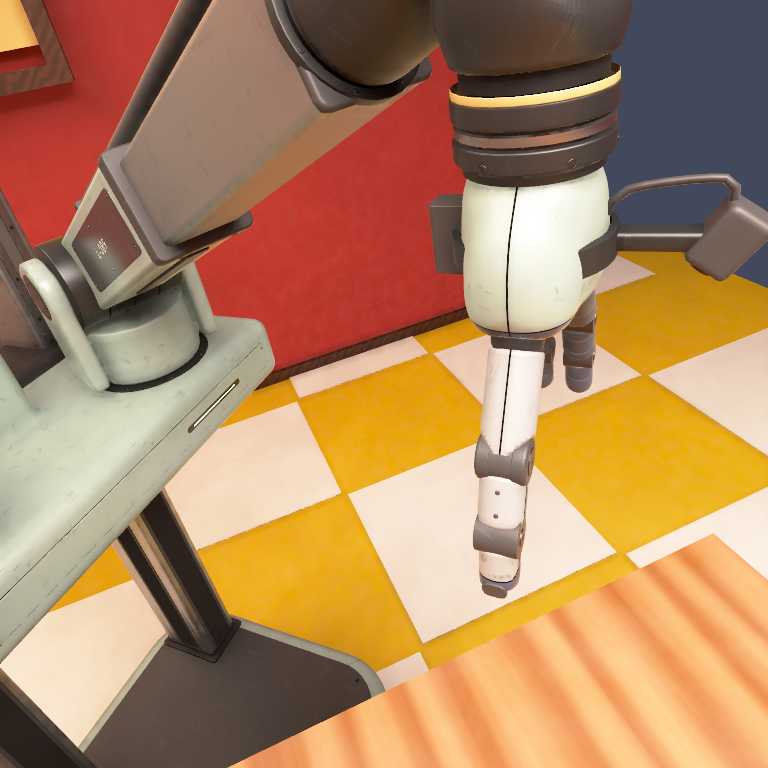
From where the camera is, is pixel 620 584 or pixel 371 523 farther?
pixel 371 523

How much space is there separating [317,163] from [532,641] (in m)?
2.02

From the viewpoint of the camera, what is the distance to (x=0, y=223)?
0.76 meters

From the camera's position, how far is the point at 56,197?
1.93 metres

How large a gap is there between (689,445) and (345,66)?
1.97 m

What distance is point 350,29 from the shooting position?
22.2cm

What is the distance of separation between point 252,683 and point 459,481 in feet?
3.05

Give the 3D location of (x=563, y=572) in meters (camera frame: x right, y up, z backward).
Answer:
(0.480, -0.504, -1.594)

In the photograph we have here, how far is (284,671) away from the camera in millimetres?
1212

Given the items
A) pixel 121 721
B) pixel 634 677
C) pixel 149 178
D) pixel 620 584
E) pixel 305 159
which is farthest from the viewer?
pixel 121 721

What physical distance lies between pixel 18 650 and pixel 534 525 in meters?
1.49

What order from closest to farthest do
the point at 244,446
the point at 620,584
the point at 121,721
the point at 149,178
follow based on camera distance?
the point at 149,178 < the point at 620,584 < the point at 121,721 < the point at 244,446

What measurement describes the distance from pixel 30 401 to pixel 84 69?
1503mm

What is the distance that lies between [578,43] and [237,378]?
667 mm

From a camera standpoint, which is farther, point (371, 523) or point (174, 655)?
point (371, 523)

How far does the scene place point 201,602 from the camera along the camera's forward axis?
1.20 metres

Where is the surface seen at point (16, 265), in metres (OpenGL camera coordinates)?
(-0.482, 0.155, -0.781)

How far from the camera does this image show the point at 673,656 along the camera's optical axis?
460 mm

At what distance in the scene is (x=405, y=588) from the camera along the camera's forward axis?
162.6cm

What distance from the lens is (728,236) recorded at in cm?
21.1

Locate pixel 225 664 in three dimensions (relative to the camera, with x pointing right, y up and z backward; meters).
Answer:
(-0.331, -0.586, -1.244)

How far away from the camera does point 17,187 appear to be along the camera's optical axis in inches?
73.92

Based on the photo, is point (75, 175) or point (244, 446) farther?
point (244, 446)
